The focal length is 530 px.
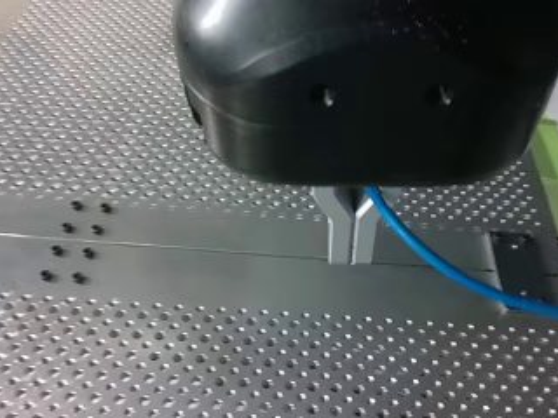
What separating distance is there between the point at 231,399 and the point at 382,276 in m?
0.195

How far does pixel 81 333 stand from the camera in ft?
1.582

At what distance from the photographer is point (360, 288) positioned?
523 millimetres

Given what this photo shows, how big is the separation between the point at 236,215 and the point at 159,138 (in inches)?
6.13

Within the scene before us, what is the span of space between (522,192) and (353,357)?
31.0cm

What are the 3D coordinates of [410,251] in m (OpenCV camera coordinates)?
(0.141, 0.046, 0.558)

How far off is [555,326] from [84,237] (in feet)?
1.568

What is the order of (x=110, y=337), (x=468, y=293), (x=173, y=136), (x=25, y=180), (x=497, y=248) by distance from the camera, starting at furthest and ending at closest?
(x=173, y=136)
(x=25, y=180)
(x=497, y=248)
(x=468, y=293)
(x=110, y=337)

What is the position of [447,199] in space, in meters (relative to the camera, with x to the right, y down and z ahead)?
(0.197, -0.011, 0.609)

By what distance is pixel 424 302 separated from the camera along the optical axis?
0.515 metres

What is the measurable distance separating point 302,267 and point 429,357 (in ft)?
0.497

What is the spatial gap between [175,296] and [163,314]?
0.81 inches

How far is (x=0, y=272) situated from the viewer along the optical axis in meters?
0.522

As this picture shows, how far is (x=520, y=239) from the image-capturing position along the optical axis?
1.858 feet

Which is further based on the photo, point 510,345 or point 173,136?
point 173,136

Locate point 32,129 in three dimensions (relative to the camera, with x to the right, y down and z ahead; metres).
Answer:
(-0.294, -0.094, 0.659)

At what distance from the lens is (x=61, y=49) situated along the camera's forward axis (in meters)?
0.772

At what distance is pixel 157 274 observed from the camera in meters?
0.527

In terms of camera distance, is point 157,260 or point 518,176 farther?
point 518,176

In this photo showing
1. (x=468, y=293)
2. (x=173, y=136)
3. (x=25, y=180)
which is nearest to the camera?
(x=468, y=293)

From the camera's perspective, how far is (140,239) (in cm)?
55.5

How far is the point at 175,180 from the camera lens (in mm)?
612
